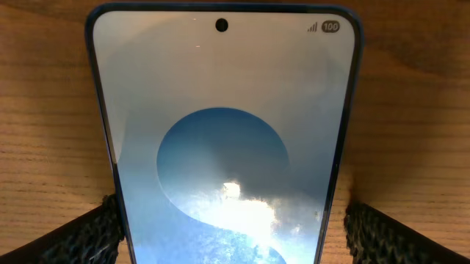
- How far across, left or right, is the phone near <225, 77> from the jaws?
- Left: 2 mm
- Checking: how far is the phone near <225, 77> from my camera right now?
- Around 71 mm
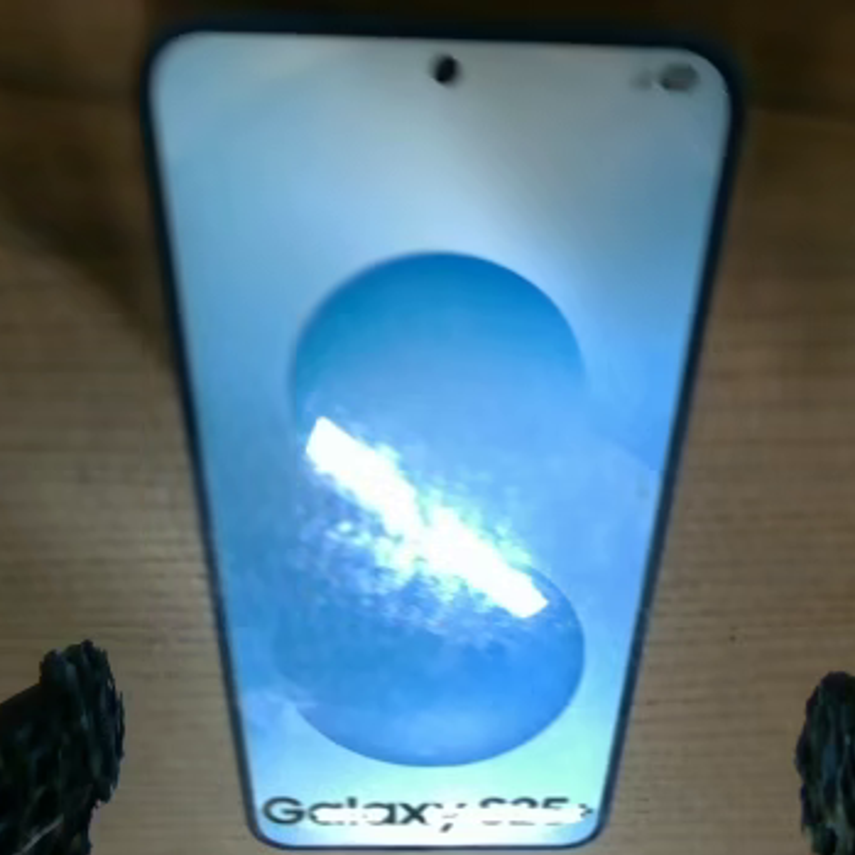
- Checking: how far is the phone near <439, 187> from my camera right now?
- Around 101 mm
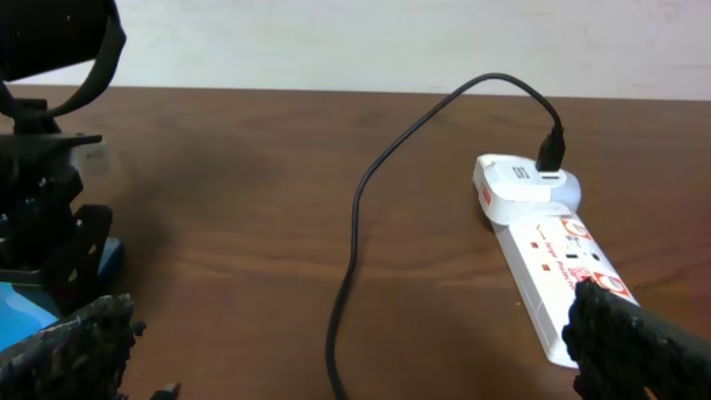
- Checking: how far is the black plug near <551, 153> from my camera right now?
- Around 324 mm
